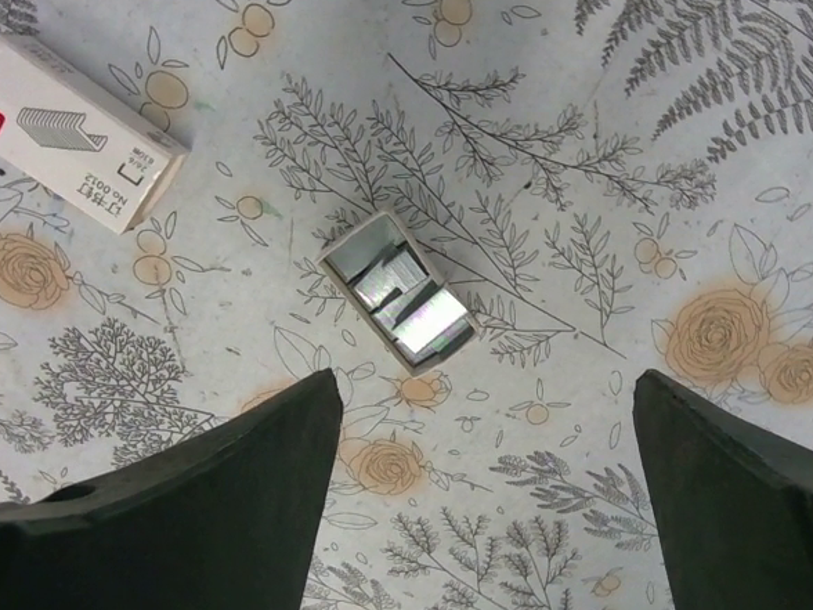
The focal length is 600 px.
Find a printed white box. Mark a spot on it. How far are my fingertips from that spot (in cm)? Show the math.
Where the fingertips would meet: pixel (484, 380), depth ~ 14.9 cm
Printed white box: pixel (53, 123), depth ~ 17.3 cm
Ahead = object depth - fingertip depth = 17.3 - 14.9 = 2.4 cm
Right of the fingertips ~ -12.6 cm
Down from the fingertips ~ -7.2 cm
Straight-line distance = sqrt(ahead**2 + right**2 + down**2) = sqrt(2.4**2 + (-12.6)**2 + (-7.2)**2) = 14.7 cm
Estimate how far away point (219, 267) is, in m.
0.209
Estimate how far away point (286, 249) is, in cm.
20.9
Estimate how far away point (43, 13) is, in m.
0.177
